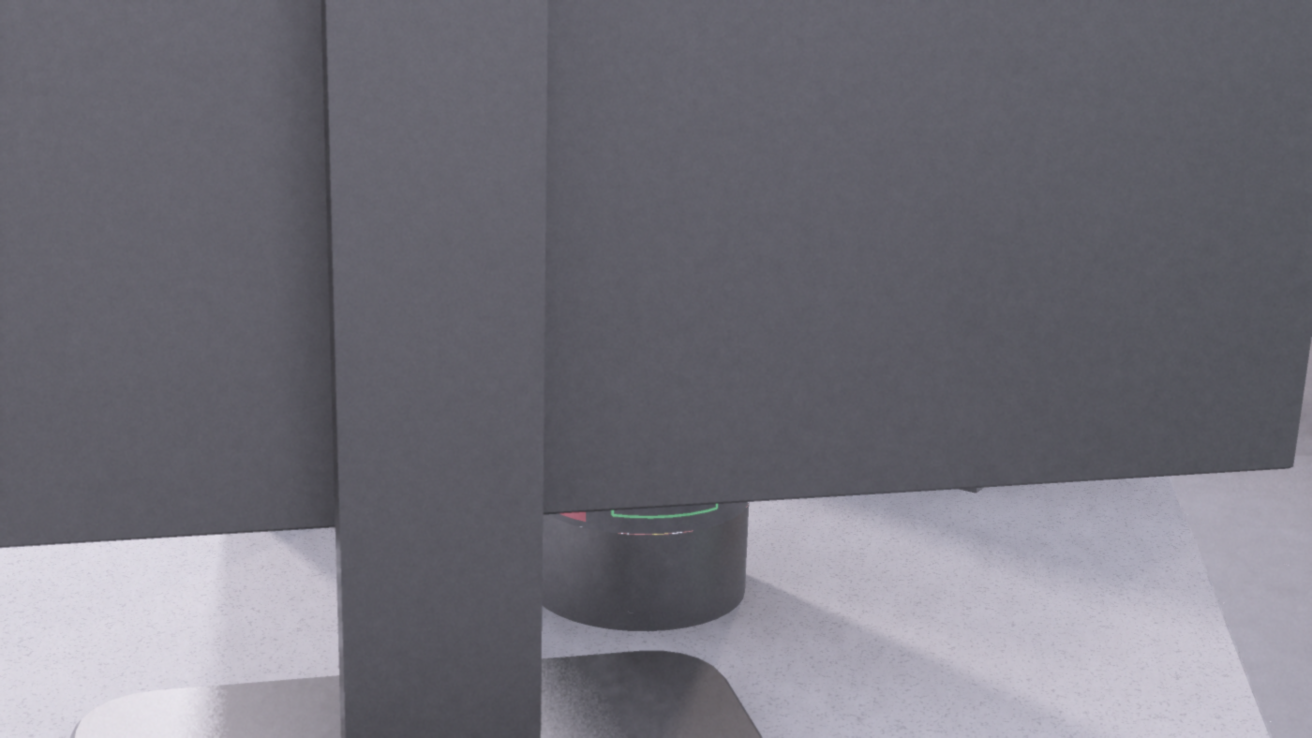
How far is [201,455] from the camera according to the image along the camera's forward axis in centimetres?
46.0

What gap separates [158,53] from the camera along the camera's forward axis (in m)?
0.43

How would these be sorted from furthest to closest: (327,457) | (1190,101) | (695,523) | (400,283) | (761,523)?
(761,523)
(695,523)
(1190,101)
(327,457)
(400,283)

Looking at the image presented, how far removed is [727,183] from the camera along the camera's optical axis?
0.47 m

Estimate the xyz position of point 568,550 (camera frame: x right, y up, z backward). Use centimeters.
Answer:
(-3.4, -7.0, -64.7)

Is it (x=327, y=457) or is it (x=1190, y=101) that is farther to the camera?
(x=1190, y=101)

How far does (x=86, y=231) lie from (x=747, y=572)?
0.35m

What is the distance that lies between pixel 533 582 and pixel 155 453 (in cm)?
10.9

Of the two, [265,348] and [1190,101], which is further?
[1190,101]

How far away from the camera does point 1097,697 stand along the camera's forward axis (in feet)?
1.98

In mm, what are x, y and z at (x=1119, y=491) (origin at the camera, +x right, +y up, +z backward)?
(225, -59, -814)

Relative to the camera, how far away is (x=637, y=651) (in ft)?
1.99

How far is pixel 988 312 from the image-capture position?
0.51 metres

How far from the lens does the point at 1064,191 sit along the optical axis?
50.1 centimetres

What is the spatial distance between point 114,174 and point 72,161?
1.1 cm

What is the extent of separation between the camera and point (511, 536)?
0.46 metres

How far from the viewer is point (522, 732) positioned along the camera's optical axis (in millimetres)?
478

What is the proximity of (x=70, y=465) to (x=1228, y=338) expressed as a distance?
0.35 metres

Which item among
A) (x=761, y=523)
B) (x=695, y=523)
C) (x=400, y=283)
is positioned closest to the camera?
(x=400, y=283)

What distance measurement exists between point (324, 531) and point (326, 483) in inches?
10.74

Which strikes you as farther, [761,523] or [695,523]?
[761,523]

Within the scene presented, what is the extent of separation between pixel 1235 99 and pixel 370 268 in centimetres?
26.5

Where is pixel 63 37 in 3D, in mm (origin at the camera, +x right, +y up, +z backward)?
(-149, 83, -422)
